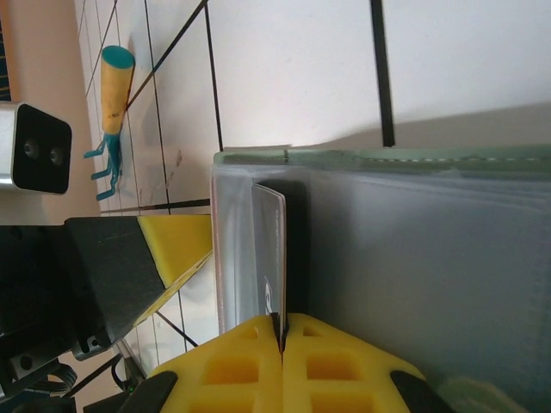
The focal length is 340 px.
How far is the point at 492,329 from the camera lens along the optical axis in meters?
0.067

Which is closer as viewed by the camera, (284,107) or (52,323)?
(284,107)

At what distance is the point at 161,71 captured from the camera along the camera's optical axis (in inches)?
9.26

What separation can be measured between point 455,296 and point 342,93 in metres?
0.062

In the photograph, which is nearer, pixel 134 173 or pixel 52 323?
pixel 52 323

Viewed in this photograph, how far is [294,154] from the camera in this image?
0.118 meters

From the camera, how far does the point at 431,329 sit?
78 mm

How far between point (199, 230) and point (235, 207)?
42 mm

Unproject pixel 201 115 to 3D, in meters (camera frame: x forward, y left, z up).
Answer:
(0.185, 0.040, 0.051)

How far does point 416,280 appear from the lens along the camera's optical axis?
0.080 m

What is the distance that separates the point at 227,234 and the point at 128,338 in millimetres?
443

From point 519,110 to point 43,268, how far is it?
0.597ft

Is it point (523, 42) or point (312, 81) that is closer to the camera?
point (523, 42)

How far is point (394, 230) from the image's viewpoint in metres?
0.083

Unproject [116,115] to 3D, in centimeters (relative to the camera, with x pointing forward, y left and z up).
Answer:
(33.5, 15.7, 9.4)

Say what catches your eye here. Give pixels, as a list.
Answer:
- dark grey credit card (269, 249)

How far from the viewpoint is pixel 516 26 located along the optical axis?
0.205 ft

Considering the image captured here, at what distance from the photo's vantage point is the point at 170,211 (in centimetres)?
25.0
